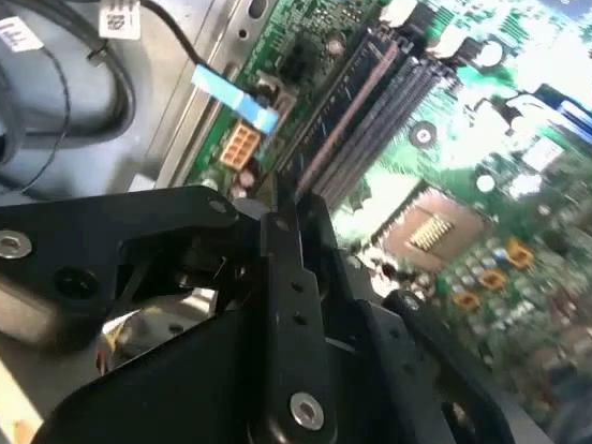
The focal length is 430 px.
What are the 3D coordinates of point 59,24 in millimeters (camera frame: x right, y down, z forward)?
(-88, -74, 151)

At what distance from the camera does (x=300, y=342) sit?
0.247ft

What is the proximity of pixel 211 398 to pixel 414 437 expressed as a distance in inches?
1.25

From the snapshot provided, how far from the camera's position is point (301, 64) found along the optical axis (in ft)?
0.533

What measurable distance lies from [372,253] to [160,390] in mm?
170

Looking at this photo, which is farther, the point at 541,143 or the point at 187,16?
the point at 541,143

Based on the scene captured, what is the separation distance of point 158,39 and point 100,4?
0.028 m

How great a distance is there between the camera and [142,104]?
0.186 metres

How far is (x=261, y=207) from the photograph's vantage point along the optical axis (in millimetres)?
134

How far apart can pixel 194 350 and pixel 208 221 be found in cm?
4.0

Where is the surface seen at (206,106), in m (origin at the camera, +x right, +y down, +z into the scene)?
(-0.039, -0.051, 0.184)

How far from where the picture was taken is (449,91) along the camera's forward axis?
0.172 m

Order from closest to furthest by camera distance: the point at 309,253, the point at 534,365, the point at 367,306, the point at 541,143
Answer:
the point at 367,306
the point at 309,253
the point at 541,143
the point at 534,365

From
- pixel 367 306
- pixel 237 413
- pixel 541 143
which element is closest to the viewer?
pixel 237 413

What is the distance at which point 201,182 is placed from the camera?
0.193 metres

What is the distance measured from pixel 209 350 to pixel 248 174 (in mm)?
115

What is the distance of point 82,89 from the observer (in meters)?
0.183

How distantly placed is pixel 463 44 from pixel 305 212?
78 mm

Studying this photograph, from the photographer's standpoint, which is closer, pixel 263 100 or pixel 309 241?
pixel 309 241

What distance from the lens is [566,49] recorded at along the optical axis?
0.532ft

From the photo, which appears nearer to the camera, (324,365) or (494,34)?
(324,365)

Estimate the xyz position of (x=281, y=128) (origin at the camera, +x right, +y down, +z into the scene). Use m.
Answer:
(-0.006, -0.039, 0.177)

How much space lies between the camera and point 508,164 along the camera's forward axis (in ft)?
0.630
